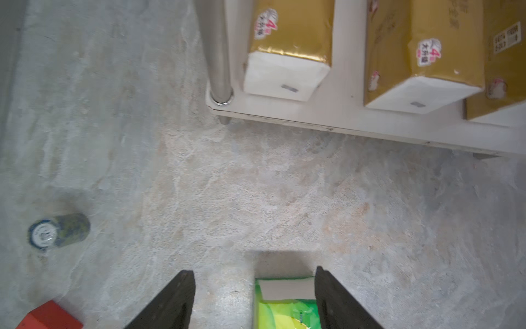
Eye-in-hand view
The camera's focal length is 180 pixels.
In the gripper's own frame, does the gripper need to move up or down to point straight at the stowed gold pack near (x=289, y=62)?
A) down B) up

B

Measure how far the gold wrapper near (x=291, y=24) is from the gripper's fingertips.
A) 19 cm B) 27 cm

A

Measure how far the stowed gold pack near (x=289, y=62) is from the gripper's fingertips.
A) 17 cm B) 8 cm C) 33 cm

A

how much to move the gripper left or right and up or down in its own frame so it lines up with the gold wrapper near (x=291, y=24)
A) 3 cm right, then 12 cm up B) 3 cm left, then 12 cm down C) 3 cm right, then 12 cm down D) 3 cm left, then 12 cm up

A

